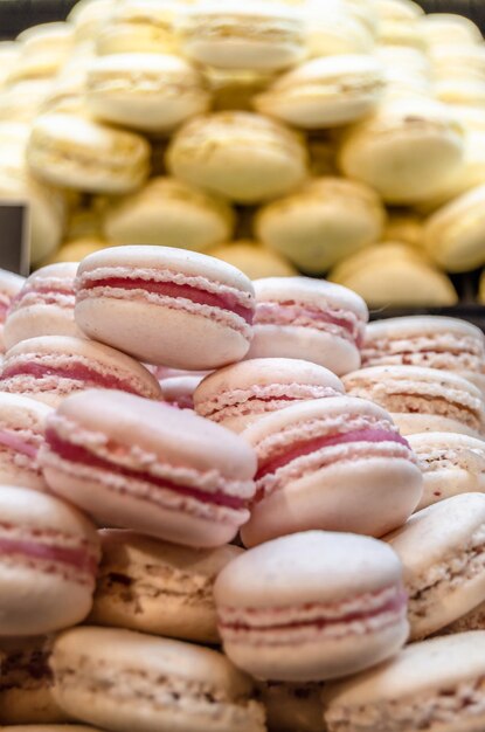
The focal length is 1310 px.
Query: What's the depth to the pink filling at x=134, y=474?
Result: Approximately 24.7 cm.
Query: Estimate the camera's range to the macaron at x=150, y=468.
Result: Approximately 24.6 cm.
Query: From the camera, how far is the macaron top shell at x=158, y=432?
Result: Estimated at 24.9 cm.
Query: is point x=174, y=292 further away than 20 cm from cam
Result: Yes
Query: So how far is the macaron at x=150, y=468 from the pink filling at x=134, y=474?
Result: Approximately 0.3 cm.
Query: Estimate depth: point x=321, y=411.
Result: Roughly 27.3 cm from the viewpoint.
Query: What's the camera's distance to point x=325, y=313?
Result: 33.4 cm from the camera.
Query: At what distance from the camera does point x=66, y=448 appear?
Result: Its depth is about 25.3 cm.
